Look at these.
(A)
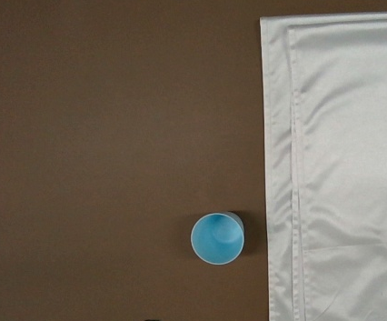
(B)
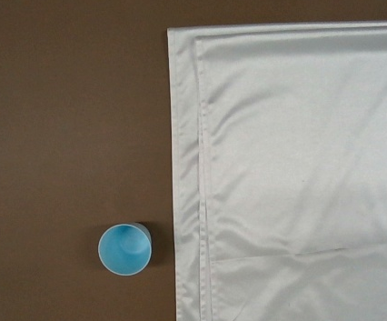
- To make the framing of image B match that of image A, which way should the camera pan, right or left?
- left
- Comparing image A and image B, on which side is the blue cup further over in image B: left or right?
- left
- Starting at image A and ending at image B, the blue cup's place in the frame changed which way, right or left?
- left
